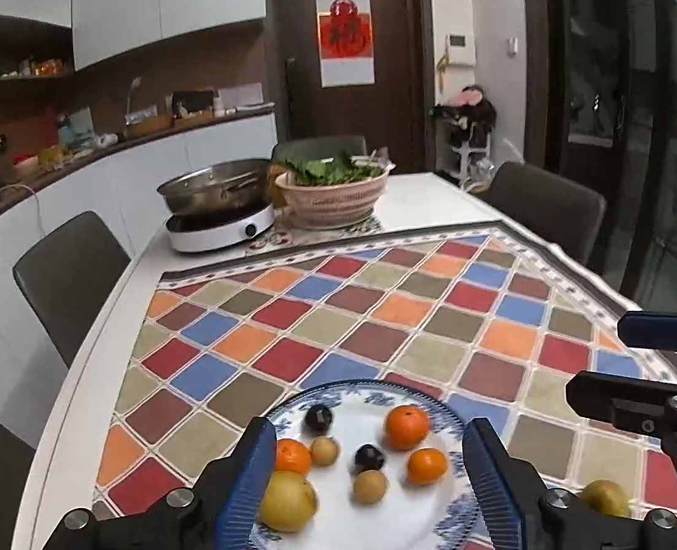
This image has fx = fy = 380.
Please estimate how far the surface at (298, 97) lies from the surface at (433, 467). Measure in centimetres. Number only. Answer: 231.1
How far do you reckon the surface at (318, 278) is from the surface at (378, 446), in centimetres? Number only. Answer: 34.7
What's the depth to the surface at (385, 6), in centimetres? Number only. Answer: 198.0
How much distance separates the camera from the surface at (318, 278), in centimetres? Number only. Answer: 62.4
I'd like to know the distance between the surface at (179, 365) and the surface at (385, 6). Measure in centimetres. Number only. Answer: 244.5
What's the range from the camera to the surface at (179, 365), in centimetres? Number only. Answer: 45.6
From where this photo was taken, how far away is the surface at (433, 467), in centimetres? Number only. Answer: 26.8
